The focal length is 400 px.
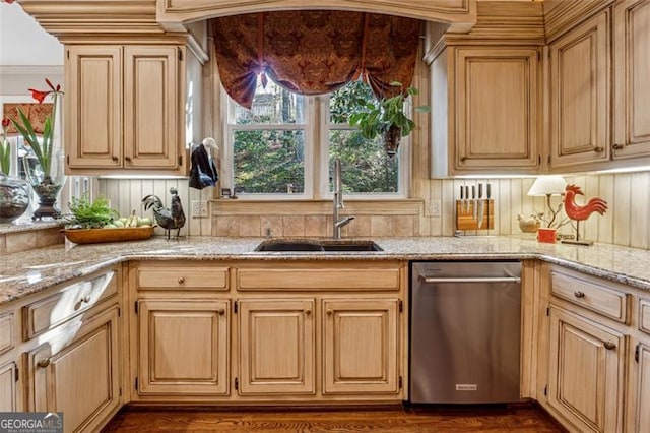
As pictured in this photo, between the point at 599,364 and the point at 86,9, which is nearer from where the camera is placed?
the point at 599,364

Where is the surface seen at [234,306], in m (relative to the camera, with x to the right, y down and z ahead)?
(-0.49, 0.48, 2.11)

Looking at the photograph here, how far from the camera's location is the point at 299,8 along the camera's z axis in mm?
2355

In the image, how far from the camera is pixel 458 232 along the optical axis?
2848mm

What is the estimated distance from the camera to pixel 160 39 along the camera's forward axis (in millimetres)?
2436

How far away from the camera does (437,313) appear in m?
2.11

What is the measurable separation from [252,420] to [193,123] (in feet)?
6.07

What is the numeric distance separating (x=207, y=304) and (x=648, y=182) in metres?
2.49

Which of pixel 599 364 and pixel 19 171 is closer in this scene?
pixel 599 364

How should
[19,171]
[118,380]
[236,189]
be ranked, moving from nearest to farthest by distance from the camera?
[118,380], [236,189], [19,171]

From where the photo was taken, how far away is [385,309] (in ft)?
6.98

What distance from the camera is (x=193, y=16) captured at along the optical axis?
2.32 m

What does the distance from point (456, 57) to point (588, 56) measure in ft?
2.33

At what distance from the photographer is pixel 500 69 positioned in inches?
99.0

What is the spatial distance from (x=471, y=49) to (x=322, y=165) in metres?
1.23

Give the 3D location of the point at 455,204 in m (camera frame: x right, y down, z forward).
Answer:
(0.95, -0.08, 2.87)

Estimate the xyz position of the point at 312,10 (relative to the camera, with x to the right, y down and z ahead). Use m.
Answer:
(-0.09, -1.40, 2.70)

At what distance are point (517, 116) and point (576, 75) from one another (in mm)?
372

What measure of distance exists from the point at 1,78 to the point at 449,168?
534cm

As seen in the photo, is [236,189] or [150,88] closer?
[150,88]

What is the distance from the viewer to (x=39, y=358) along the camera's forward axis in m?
1.46

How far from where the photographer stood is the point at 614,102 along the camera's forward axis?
2.00 m

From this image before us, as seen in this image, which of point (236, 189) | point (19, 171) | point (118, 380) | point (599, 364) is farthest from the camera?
point (19, 171)
